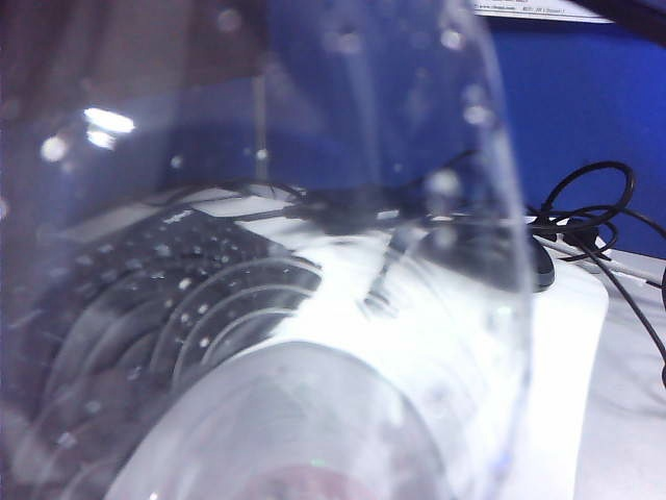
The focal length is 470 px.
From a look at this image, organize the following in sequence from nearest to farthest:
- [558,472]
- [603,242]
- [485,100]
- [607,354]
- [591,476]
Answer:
[558,472], [591,476], [607,354], [603,242], [485,100]

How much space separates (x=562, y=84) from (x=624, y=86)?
0.060m

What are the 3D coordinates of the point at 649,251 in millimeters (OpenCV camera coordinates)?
(346, 0, 534)

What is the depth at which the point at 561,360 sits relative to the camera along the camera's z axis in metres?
0.299

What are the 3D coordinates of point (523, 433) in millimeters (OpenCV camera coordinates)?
(95, 95, 247)

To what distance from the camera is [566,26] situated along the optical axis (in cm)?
49.1

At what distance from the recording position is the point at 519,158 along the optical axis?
0.560 meters

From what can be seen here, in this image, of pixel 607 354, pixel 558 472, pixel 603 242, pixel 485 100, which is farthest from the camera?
pixel 485 100

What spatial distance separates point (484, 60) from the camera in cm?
52.9

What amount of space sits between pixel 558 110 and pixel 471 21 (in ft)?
0.447

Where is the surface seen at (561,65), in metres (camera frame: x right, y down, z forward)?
(0.234, -0.198, 0.507)

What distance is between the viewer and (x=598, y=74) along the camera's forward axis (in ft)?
1.634

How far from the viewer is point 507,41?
0.517 meters

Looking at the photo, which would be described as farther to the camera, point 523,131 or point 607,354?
point 523,131

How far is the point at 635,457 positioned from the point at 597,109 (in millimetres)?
374

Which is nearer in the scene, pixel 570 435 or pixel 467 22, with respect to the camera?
pixel 570 435

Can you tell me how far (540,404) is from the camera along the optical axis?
26.5cm

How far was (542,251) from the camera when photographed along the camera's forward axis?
1.206 ft

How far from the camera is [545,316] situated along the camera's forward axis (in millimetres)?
339

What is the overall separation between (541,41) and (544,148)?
0.114 metres

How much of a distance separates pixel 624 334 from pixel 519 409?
17.6 centimetres

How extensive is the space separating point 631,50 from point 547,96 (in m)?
0.086
